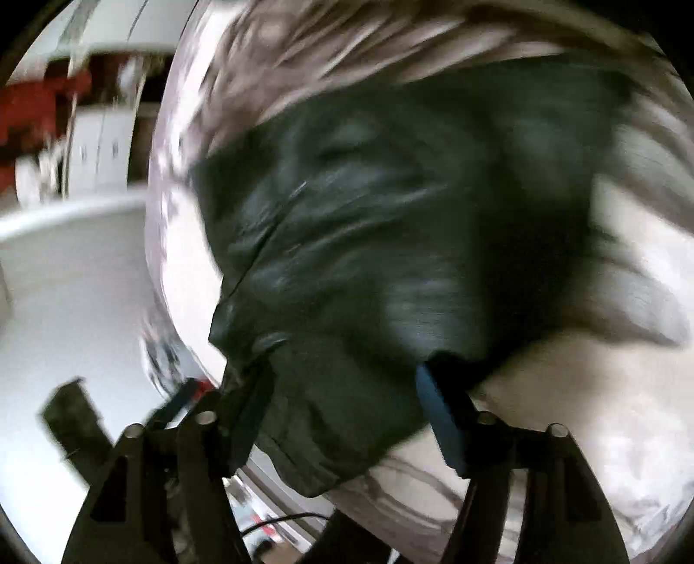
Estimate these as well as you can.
<question>Give the depth of the jacket located at (x=391, y=225) relative to the camera. (Unit: cm)</question>
<answer>It's 20.8cm away.</answer>
<question>what depth is the spot at (x=472, y=227) at
(Unit: cm)</question>
<answer>Maybe 17.0cm.</answer>
<question>Estimate how far from the lens the spot at (x=414, y=181) is. (Unit: cm)</question>
<answer>Roughly 18.7cm.</answer>
<question>The spot at (x=399, y=201) vs the spot at (x=446, y=131), which is nearer the lens?</question>
<answer>The spot at (x=446, y=131) is closer.</answer>
<question>Taking depth into account, what's the distance between the spot at (x=472, y=227) and the jacket located at (x=391, y=225) in cm?</question>
<answer>The distance is about 6.5cm.</answer>
<question>If I'm looking through this camera, how far away is the spot at (x=389, y=245) in cm?</question>
<answer>21.1cm from the camera.</answer>
